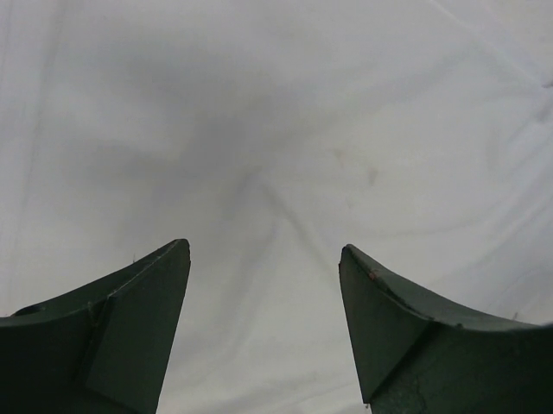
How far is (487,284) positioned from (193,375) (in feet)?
1.045

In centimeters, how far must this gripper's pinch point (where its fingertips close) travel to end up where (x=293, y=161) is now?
9.6

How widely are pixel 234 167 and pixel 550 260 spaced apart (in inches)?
15.67

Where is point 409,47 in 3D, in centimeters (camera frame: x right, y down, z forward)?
(8.9, -10.7, 22.1)

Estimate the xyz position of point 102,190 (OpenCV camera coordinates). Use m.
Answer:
(-0.100, -0.012, 0.196)

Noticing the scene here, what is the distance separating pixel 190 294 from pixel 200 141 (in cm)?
11.2

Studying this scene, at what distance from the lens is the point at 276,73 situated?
0.201 metres

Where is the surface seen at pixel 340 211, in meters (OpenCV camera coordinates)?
(0.050, 0.001, 0.260)

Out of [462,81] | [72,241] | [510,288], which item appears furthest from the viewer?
[510,288]

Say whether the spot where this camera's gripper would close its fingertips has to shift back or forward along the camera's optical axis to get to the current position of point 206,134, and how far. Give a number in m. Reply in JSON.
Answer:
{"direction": "forward", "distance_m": 0.053}

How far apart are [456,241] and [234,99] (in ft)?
0.815

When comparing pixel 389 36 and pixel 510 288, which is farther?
pixel 510 288

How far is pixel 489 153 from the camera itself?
0.286m

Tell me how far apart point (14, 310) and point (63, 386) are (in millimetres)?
190

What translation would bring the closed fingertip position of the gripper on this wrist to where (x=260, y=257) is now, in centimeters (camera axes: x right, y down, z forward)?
(-0.6, 1.7, 10.4)

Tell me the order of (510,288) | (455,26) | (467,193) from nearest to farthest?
1. (455,26)
2. (467,193)
3. (510,288)

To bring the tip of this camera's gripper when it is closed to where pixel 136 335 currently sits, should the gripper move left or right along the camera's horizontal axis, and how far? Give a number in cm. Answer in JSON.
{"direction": "left", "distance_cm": 3.4}

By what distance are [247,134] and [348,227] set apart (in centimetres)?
11.3

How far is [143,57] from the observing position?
0.175m

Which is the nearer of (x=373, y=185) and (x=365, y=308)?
(x=365, y=308)

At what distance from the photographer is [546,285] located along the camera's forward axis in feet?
1.351

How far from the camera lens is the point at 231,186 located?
221 mm

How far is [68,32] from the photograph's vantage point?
0.161 m

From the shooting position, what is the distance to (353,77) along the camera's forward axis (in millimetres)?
218

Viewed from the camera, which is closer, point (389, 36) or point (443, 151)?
point (389, 36)

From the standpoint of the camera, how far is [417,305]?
3.13 inches

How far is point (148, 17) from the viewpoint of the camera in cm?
16.9
